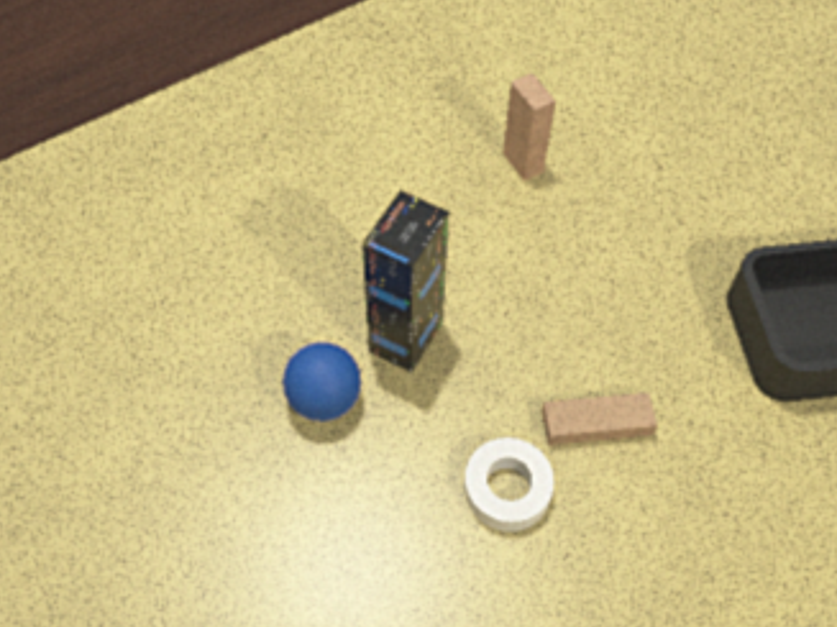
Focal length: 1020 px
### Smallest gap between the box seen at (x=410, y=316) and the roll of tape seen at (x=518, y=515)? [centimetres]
roughly 8.2 cm

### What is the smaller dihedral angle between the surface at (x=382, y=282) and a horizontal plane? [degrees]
roughly 90°

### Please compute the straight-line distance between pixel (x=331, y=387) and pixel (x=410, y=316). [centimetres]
roughly 7.4 cm

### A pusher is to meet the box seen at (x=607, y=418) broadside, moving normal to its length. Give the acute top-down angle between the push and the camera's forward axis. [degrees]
roughly 6°

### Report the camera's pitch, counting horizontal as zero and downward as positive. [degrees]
roughly 59°

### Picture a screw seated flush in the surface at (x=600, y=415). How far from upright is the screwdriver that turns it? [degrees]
roughly 1°

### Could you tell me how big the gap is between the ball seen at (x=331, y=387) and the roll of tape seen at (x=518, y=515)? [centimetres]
roughly 9.0 cm

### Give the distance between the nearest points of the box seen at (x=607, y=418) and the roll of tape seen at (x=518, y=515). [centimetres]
roughly 1.5 cm

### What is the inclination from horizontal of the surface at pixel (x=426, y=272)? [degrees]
roughly 89°

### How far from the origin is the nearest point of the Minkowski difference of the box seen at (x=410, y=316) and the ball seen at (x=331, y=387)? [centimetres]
roughly 2.2 cm

